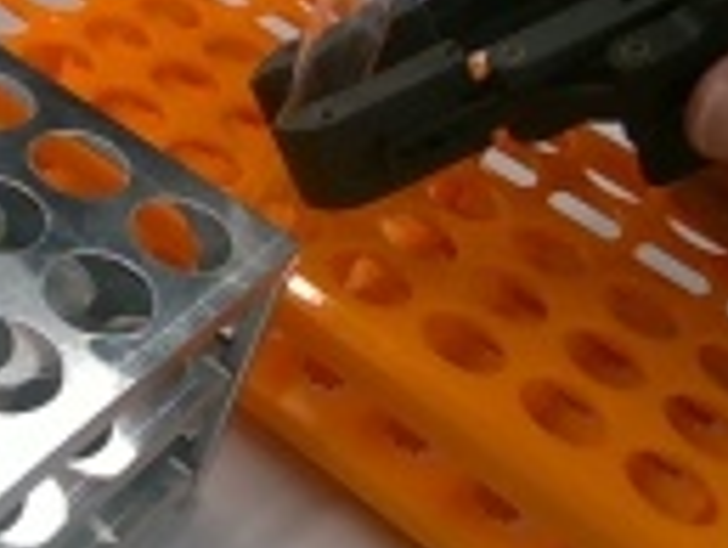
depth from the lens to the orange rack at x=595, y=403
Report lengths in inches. 10.1 in
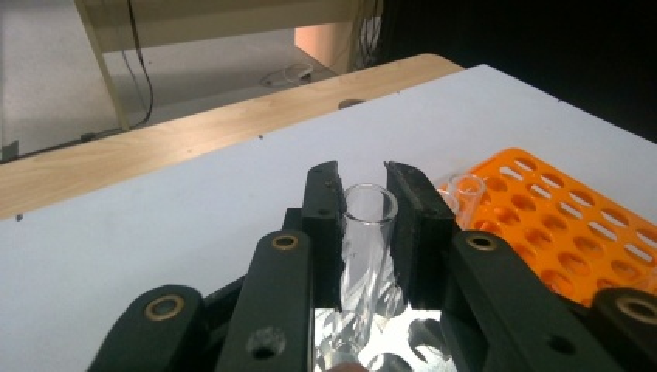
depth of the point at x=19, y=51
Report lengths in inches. 76.0 in
